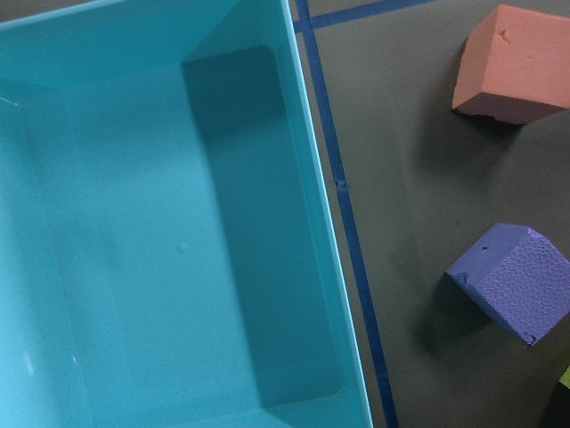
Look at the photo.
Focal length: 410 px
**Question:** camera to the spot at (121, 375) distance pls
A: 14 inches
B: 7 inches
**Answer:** A: 14 inches

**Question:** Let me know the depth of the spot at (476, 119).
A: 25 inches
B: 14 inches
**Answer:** B: 14 inches

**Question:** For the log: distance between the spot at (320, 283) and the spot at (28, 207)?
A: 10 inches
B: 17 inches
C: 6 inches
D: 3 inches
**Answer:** A: 10 inches

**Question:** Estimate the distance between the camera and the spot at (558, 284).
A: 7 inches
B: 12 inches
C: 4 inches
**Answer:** B: 12 inches

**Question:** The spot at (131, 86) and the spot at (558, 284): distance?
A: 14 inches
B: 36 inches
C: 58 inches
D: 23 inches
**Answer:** A: 14 inches

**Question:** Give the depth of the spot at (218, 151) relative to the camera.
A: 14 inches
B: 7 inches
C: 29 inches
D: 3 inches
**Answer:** A: 14 inches

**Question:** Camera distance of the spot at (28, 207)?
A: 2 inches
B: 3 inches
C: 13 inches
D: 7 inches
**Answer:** C: 13 inches

